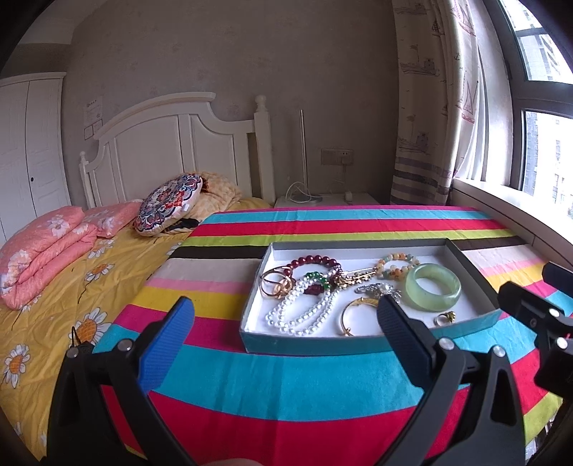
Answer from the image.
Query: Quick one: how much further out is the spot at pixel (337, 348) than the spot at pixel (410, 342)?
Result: 10.1 cm.
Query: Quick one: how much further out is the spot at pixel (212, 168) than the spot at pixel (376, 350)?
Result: 98.0 cm.
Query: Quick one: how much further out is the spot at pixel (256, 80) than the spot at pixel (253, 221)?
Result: 46.7 cm.
